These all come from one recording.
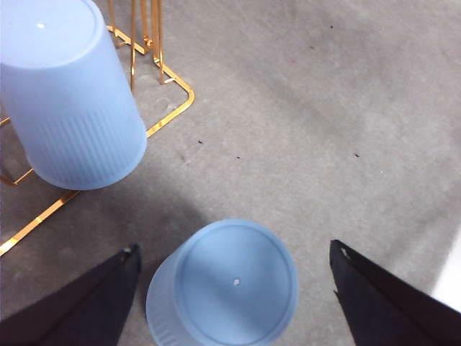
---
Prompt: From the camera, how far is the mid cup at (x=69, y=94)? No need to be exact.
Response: approximately 161 millimeters

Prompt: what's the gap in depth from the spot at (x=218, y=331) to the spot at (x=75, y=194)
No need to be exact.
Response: approximately 138 millimeters

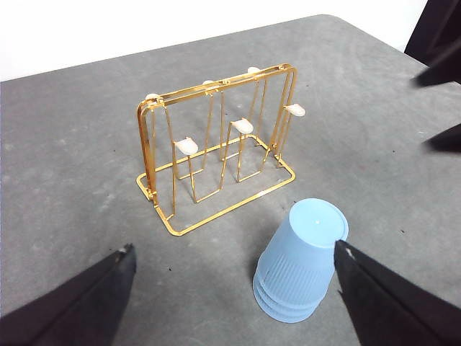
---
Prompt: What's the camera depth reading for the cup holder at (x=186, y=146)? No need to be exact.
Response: approximately 355 millimeters

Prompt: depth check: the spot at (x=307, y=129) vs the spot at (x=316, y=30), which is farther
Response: the spot at (x=316, y=30)

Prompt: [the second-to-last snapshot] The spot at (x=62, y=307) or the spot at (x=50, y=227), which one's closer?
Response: the spot at (x=62, y=307)

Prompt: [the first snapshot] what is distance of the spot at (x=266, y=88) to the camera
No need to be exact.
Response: approximately 356 millimeters

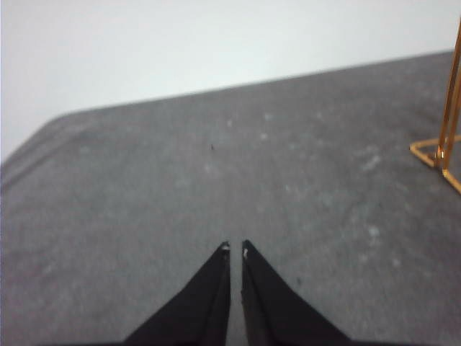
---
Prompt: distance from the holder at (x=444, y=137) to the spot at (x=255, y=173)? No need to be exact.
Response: approximately 199 millimeters

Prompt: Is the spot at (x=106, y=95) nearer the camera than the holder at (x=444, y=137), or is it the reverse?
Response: the holder at (x=444, y=137)

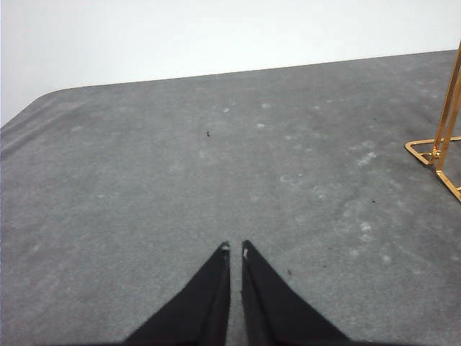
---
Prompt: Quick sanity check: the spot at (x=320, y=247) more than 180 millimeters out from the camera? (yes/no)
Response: yes

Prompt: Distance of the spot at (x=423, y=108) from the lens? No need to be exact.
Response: approximately 473 millimeters

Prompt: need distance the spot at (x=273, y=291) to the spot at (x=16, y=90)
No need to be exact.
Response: approximately 801 millimeters

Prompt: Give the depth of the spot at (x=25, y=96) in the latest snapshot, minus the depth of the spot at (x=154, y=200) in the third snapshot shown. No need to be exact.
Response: 325 millimeters

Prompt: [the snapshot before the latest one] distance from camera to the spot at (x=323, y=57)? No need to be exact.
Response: approximately 687 millimeters

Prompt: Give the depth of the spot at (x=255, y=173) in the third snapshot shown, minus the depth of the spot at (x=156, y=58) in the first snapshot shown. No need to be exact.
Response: 56 millimeters

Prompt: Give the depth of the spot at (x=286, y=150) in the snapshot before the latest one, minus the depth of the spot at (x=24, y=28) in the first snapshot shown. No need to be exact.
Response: 279 millimeters

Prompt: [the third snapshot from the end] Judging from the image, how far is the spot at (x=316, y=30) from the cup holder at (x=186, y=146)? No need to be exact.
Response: approximately 760 millimeters

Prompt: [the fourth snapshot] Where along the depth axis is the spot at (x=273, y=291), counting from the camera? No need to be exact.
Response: approximately 86 millimeters

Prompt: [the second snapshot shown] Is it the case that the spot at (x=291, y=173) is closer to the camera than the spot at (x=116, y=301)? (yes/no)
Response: no

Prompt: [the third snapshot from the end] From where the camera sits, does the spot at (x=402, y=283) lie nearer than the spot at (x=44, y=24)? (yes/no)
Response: yes

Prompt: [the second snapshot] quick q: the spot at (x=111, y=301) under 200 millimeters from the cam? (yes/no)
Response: yes

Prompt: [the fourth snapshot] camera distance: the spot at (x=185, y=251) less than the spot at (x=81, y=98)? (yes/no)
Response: yes

